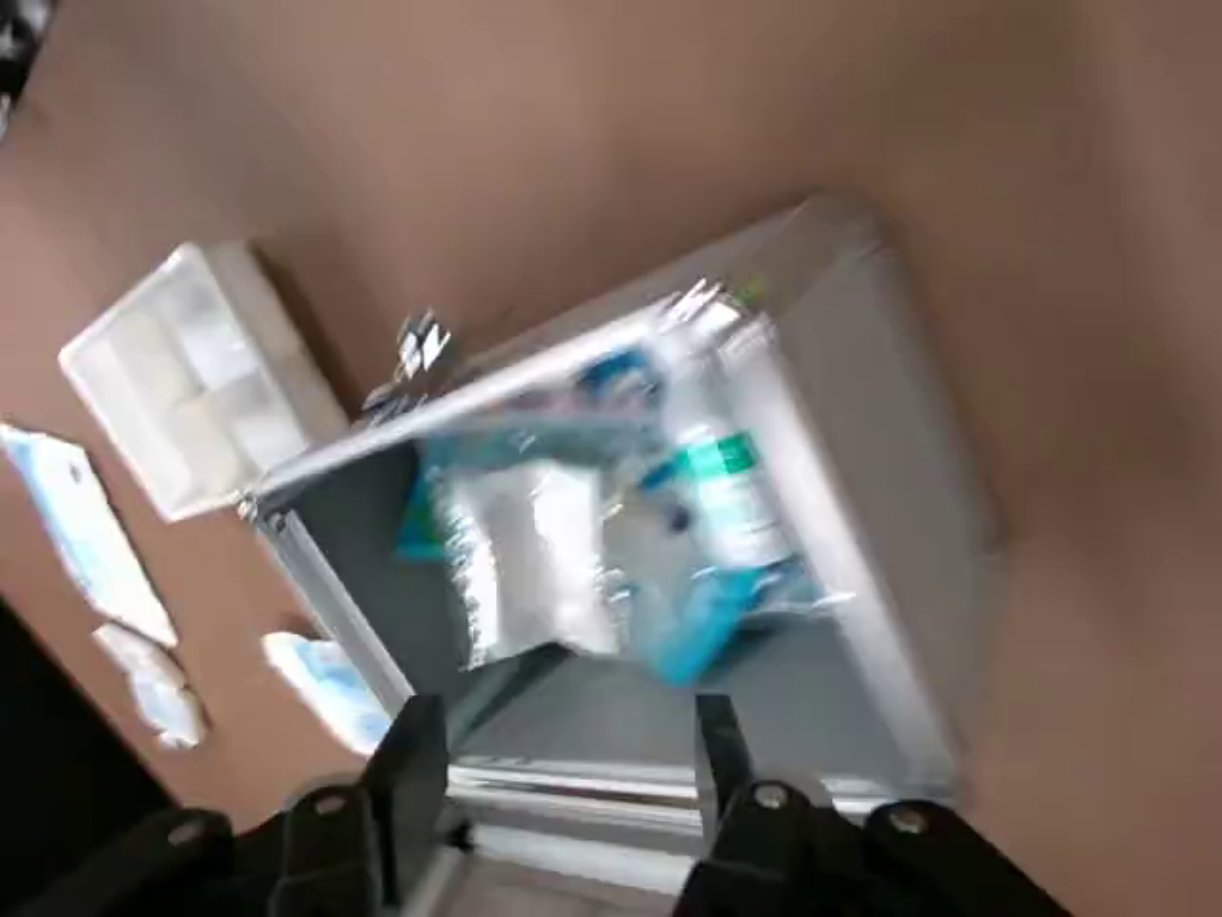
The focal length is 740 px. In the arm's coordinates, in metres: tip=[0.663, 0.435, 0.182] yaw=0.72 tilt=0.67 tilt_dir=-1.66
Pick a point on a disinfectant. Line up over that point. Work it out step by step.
Disinfectant: pixel (736, 495)
Going straight down, the gripper lands at: (822, 387)
Gap right in the picture ~ -0.011 m
Gap up in the picture ~ -0.021 m
Picture right, in the arm's axes = (cos(yaw), sin(yaw)) = (cos(0.72), sin(0.72)) = (0.752, 0.659)
Picture up, in the arm's axes = (-sin(yaw), cos(yaw)) = (-0.659, 0.752)
Move = gap right * picture right + gap up * picture up = -0.011 * (0.752, 0.659) + (-0.021) * (-0.659, 0.752) = (0.006, -0.023) m
Target = tip + move = (0.663, 0.435) + (0.006, -0.023) = (0.669, 0.412) m
Length of the move = sqrt(0.006**2 + (-0.023)**2) = 0.024 m
Already lined up (within 0.02 m)? 0.024 >= 0.02, so no
